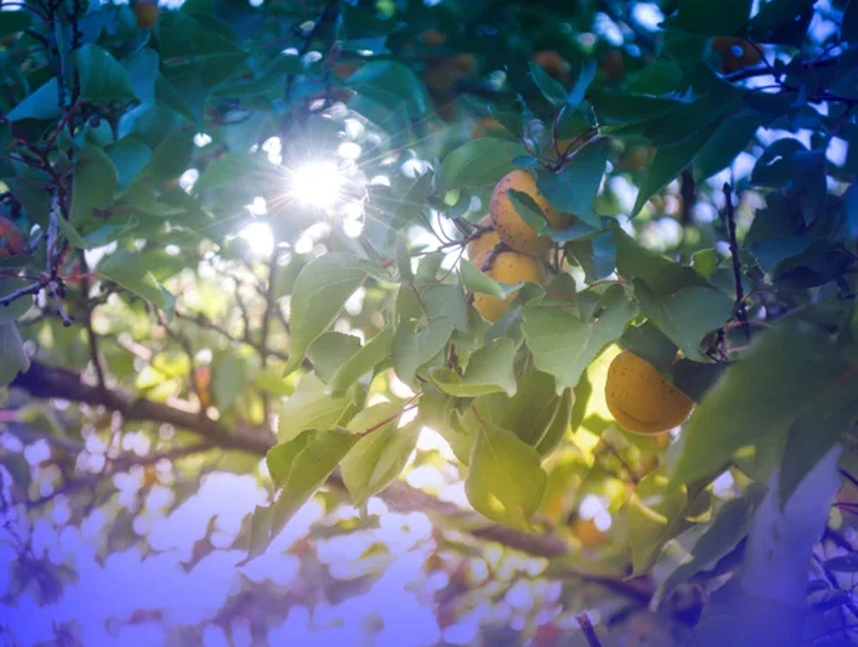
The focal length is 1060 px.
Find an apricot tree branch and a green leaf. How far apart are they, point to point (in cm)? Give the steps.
Apricot tree branch: pixel (262, 440), depth ≈ 94.1 cm
Green leaf: pixel (758, 397), depth ≈ 38.9 cm
Gap in the image plane ≈ 28.0 cm
Depth gap = 94.1 − 38.9 = 55.2 cm
Total distance = √(gap in the image plane² + depth gap²) = √(28.0² + 55.2²) = 61.9 cm
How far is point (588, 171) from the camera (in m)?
0.481
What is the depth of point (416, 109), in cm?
70.5
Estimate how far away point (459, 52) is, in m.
0.796
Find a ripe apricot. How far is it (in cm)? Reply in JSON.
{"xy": [644, 397], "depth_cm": 52.6}
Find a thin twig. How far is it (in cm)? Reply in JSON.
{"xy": [735, 258], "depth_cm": 49.5}
